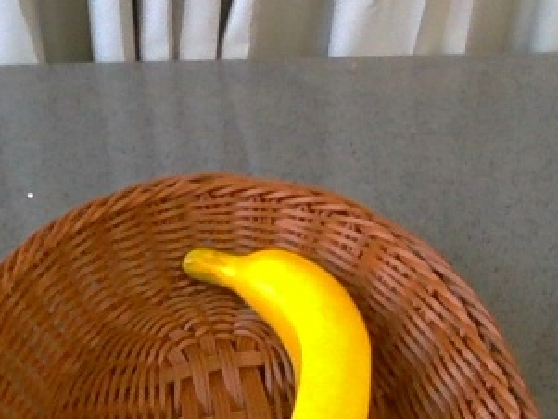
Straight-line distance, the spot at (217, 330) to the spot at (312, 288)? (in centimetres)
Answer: Roughly 6.1cm.
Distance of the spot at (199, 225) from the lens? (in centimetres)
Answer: Roughly 40.1cm.
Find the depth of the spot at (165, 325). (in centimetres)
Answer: Roughly 38.6cm.
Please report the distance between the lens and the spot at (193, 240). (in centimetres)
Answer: Roughly 40.2cm.
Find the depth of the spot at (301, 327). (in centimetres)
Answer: Roughly 34.2cm.
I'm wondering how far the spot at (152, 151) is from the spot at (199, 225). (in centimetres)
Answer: Roughly 16.1cm.
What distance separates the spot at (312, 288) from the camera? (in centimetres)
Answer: Roughly 35.6cm.
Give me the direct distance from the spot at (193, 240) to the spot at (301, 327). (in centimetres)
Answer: Roughly 9.0cm.
